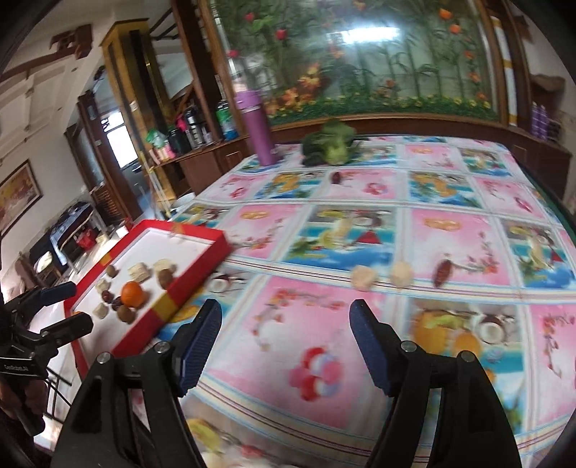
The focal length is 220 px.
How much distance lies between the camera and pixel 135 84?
132.7 cm

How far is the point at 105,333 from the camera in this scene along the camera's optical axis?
0.671 ft

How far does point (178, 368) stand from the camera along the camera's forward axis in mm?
62

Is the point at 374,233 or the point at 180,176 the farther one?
the point at 180,176

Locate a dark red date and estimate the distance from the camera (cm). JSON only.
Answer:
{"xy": [443, 273], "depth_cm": 16.8}

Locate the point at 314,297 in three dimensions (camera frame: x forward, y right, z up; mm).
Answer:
(206, 28, -51)

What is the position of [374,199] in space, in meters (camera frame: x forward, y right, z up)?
(0.313, 0.134, 0.066)

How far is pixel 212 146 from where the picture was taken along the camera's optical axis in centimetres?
145.5

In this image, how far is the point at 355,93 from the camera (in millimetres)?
1070

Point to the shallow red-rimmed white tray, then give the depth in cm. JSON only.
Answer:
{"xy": [201, 266], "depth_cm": 25.2}

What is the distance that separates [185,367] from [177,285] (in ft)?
0.588

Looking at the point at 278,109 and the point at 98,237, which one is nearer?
the point at 278,109

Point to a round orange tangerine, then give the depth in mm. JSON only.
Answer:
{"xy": [131, 293], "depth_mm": 218}

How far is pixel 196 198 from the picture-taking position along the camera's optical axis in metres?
0.489

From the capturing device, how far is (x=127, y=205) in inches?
116.49

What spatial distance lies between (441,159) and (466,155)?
0.079 meters

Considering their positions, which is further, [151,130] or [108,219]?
[108,219]

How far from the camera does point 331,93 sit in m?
1.137

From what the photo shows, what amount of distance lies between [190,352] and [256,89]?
1630mm

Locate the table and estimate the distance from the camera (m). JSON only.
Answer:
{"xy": [450, 187], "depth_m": 0.290}

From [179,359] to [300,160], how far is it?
554 mm
